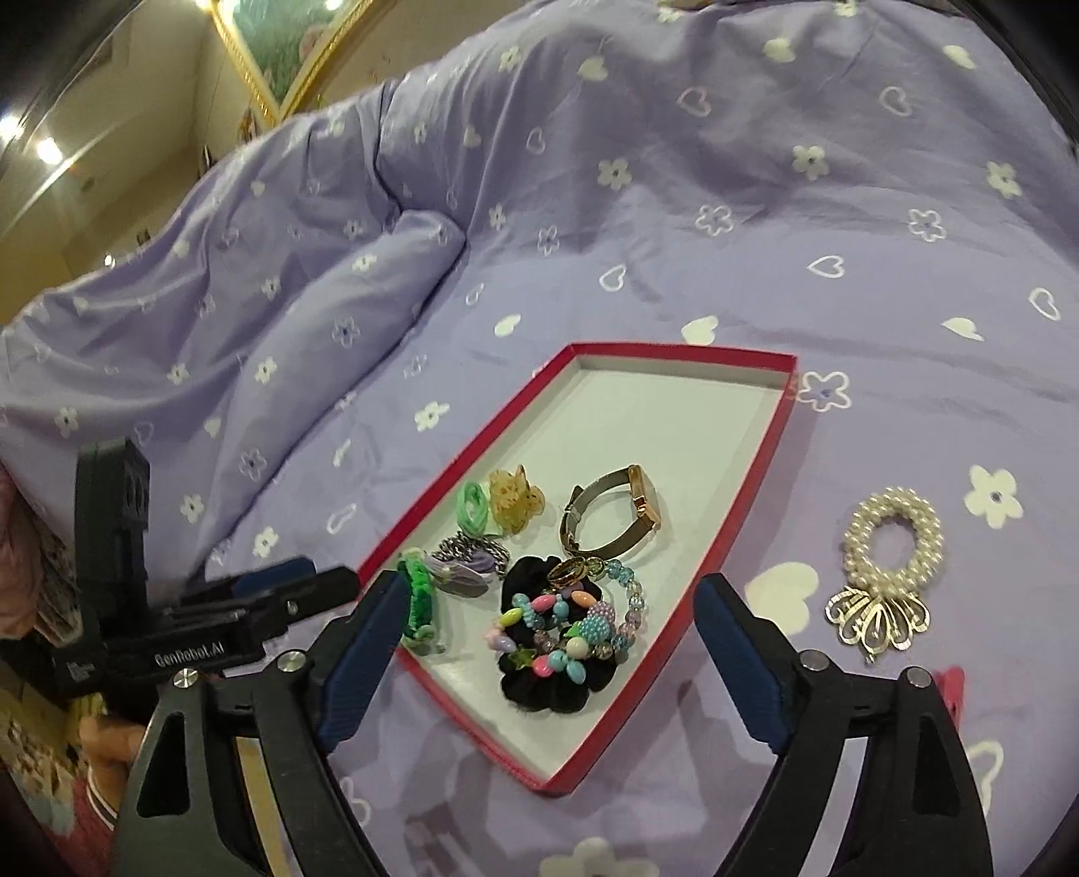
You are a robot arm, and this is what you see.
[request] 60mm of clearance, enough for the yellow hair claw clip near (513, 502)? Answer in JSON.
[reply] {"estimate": true}
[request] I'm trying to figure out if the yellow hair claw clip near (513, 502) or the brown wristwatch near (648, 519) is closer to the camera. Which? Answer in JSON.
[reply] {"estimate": "brown wristwatch"}
